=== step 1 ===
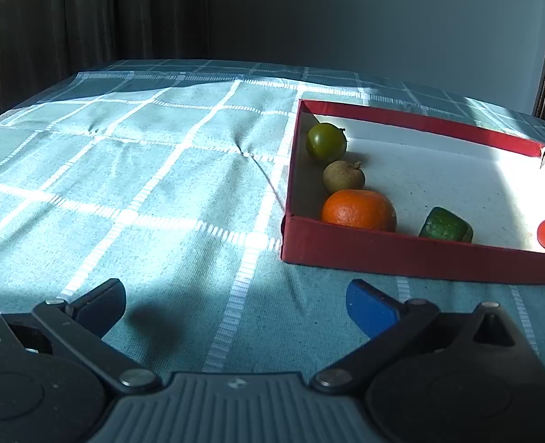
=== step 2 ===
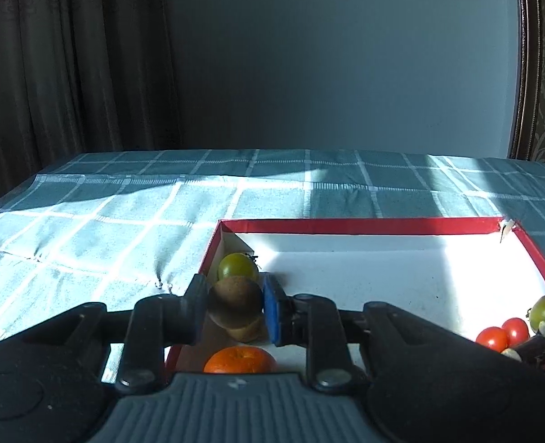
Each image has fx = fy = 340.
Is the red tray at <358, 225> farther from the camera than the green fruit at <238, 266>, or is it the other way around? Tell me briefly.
The red tray is more distant.
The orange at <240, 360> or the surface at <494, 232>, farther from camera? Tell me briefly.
The surface at <494, 232>, by depth.
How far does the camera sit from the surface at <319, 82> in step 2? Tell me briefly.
I'd say 105 cm.
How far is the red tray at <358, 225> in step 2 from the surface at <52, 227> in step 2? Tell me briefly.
Straight line: 36 cm.
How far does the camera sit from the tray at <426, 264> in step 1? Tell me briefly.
Looks like 18 cm.
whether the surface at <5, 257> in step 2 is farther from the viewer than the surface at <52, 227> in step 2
No.
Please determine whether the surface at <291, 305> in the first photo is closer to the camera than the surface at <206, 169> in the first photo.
Yes.
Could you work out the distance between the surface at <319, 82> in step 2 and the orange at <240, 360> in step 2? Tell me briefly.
They're about 104 cm apart.
